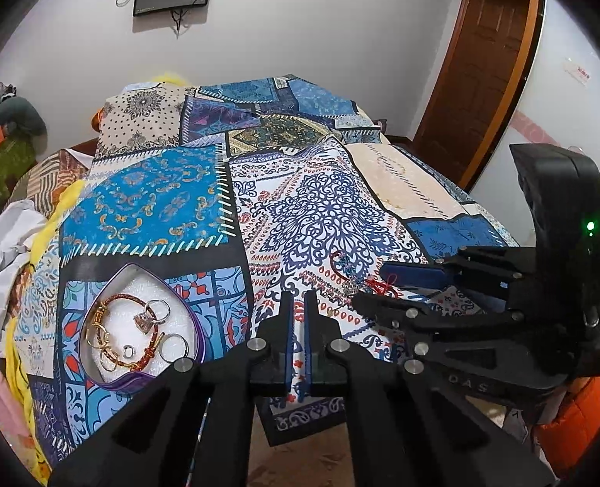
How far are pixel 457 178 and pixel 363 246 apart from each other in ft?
5.996

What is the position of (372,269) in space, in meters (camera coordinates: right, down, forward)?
(0.057, 0.020, 0.182)

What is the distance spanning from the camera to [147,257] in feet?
0.648

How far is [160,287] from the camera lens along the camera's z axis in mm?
155

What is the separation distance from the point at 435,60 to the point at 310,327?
2425 mm

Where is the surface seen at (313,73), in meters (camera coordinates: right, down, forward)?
(0.091, -1.126, 1.279)

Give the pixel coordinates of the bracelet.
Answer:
(382,285)

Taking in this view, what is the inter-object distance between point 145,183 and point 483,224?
0.486 metres

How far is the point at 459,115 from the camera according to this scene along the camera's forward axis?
1365 mm

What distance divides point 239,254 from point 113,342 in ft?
0.458

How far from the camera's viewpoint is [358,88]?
147.2 cm

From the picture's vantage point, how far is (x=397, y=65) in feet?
4.492

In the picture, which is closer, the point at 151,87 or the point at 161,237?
the point at 161,237

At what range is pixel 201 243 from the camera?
0.221 m

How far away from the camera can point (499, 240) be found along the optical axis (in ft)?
0.866

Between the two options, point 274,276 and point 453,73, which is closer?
point 274,276

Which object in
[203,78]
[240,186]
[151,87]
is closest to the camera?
[240,186]

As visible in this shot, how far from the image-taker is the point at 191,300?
18.1 cm
